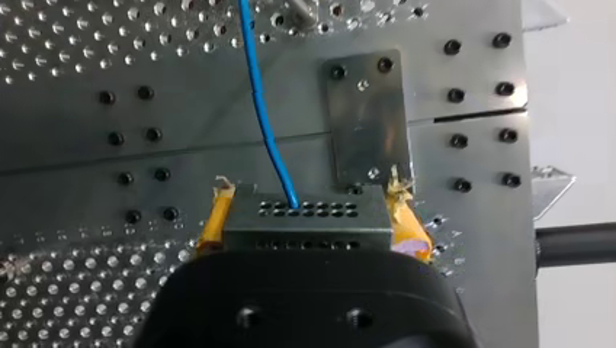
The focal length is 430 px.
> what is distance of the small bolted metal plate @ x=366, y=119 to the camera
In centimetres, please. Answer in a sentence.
The estimated depth of the small bolted metal plate @ x=366, y=119 from the camera is 29.5cm.
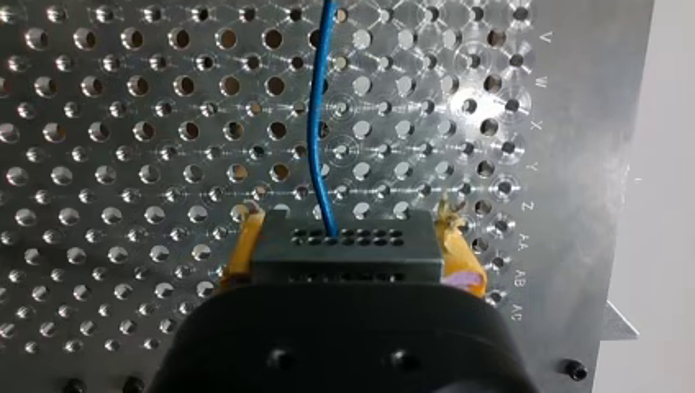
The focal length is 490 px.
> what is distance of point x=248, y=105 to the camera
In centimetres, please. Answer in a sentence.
The estimated depth of point x=248, y=105 from the camera is 22.7cm.
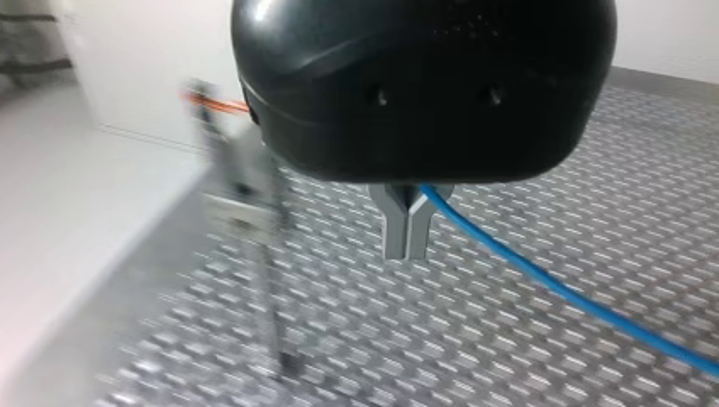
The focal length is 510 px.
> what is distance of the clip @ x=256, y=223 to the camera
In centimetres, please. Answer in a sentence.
The estimated depth of the clip @ x=256, y=223 from the camera is 21.6cm.
